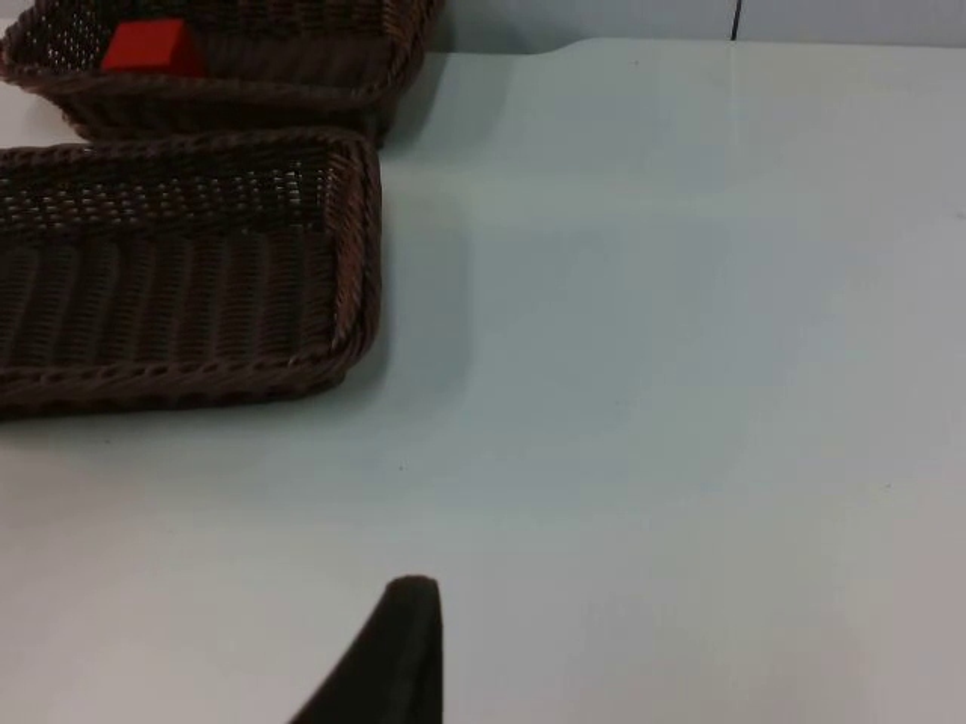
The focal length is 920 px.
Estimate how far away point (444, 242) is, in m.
0.582
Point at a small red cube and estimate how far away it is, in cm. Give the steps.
Pixel: (145, 46)
Edge pixels: (109, 48), (196, 48)
Apparent size = 196 − 109 = 87 px
Actual size ≈ 5.7 cm
Distance = focal length × actual size ÷ apparent size = 920 × 5.7 ÷ 87 = 60.3 cm
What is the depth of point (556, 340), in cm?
52.2
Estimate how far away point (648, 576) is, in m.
0.422
